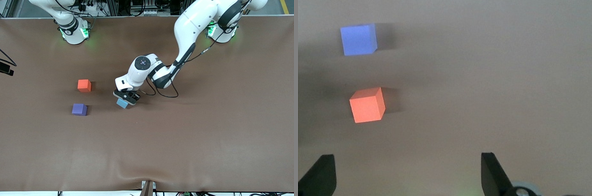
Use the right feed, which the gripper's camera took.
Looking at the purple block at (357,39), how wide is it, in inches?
2.8 in wide.

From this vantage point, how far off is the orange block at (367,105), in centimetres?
The depth is 56.1 cm.

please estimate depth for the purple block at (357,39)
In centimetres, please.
The purple block at (357,39) sits about 52.0 cm away.

